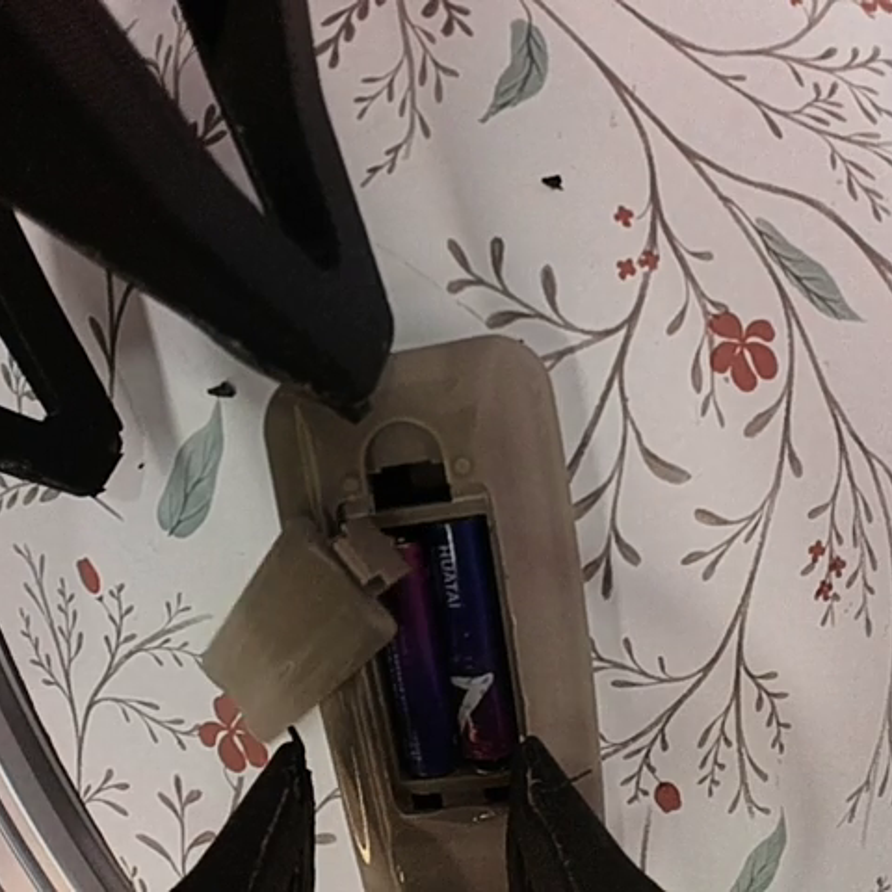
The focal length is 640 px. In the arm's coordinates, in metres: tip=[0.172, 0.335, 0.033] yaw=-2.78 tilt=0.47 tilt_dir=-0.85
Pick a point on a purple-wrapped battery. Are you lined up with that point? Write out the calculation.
Purple-wrapped battery: at (417, 668)
Spot straight below the gripper: (414, 751)
Gap right in the image ≈ 0.001 m
Gap up in the image ≈ 0.016 m
Image right, in the arm's axes = (cos(yaw), sin(yaw)) = (cos(-2.78), sin(-2.78)) = (-0.935, -0.354)
Image up, in the arm's axes = (-sin(yaw), cos(yaw)) = (0.354, -0.935)
Move = gap right · image right + gap up · image up = 0.001 · (-0.935, -0.354) + 0.016 · (0.354, -0.935) = (0.005, -0.015) m
Target = tip + move = (0.172, 0.335) + (0.005, -0.015) = (0.177, 0.320) m
Distance to move = √(0.005² + (-0.015)²) = 0.016 m
Lined up (within 0.02 m)? 0.016 < 0.02, so yes
